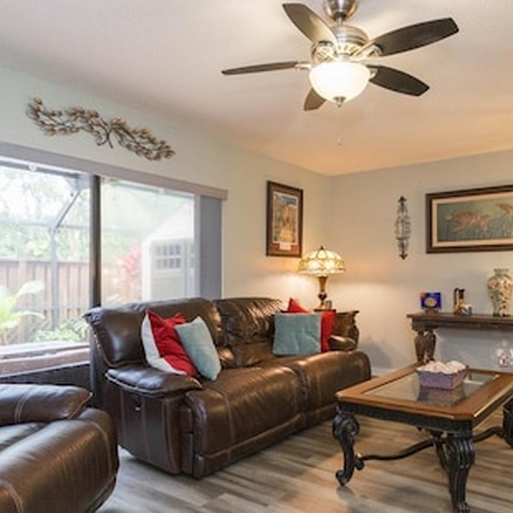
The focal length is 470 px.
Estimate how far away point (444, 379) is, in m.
2.79
